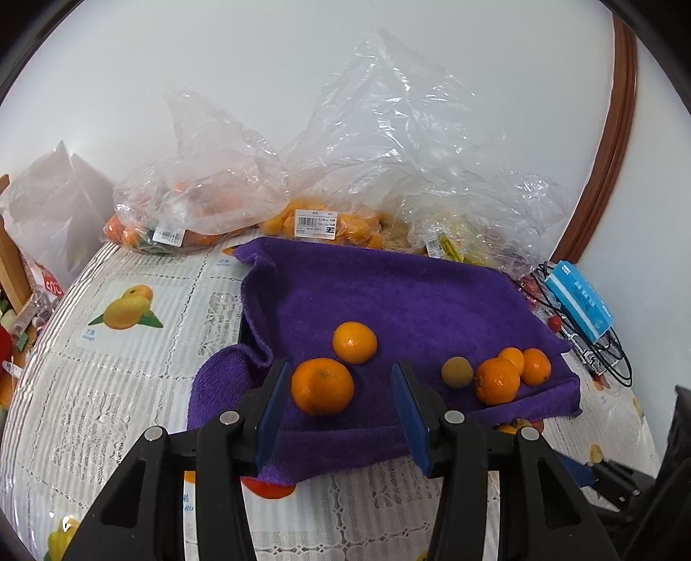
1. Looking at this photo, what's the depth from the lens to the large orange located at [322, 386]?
15.7 centimeters
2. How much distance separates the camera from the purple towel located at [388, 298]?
28.8 centimeters
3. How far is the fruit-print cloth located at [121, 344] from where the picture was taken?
16.8 centimeters
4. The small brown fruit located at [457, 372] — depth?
20.0 centimeters
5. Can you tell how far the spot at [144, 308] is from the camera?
20.5 centimeters
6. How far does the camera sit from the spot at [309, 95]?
30.2 centimeters
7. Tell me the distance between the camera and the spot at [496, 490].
13.9 centimeters
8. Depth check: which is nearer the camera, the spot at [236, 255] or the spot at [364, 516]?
the spot at [364, 516]
